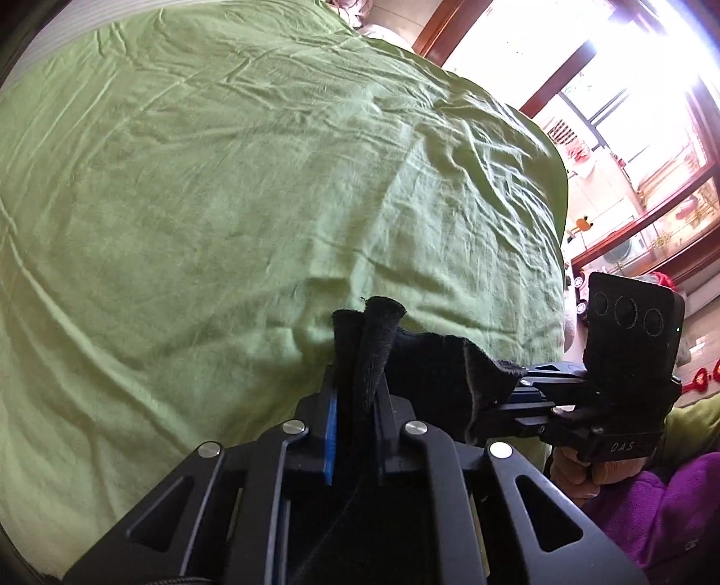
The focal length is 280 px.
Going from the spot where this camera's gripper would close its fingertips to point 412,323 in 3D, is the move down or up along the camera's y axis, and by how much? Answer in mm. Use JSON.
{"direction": "up", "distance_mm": 23}

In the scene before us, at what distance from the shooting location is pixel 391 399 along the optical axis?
0.311 feet

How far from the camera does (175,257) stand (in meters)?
0.12

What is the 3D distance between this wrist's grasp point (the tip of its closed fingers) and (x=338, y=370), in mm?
28

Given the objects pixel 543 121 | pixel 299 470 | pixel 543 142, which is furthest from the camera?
pixel 543 121

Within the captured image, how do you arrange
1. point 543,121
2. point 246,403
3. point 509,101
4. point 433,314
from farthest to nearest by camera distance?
1. point 543,121
2. point 509,101
3. point 433,314
4. point 246,403

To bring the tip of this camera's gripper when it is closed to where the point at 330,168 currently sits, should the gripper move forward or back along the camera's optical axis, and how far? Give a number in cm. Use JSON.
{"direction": "forward", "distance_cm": 4.2}

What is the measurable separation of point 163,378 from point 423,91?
0.42 meters

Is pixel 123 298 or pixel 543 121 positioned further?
pixel 543 121

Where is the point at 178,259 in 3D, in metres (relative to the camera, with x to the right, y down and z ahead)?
(-0.088, -0.022, 0.119)

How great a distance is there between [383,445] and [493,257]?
7.13 inches

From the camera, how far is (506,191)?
25.6cm

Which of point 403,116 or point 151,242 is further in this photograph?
point 403,116

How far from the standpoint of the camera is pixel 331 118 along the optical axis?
19.4cm

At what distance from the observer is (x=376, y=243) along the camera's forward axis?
0.528ft

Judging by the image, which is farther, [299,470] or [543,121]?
[543,121]

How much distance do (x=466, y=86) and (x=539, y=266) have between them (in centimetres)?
36.4

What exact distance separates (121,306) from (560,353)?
1.083ft

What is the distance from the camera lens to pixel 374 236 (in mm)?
162

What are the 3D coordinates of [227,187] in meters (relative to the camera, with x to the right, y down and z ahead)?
(-0.074, -0.067, 0.140)

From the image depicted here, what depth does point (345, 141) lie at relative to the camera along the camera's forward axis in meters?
0.19

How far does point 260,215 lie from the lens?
5.60 inches

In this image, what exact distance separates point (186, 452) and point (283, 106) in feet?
0.80

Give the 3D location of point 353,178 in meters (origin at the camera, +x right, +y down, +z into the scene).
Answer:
(0.000, -0.084, 0.175)

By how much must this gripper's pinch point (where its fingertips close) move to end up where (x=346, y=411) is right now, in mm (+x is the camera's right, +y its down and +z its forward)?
(-3, 6, -33)

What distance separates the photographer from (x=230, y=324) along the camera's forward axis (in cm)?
11.9

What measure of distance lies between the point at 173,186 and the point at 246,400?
126mm
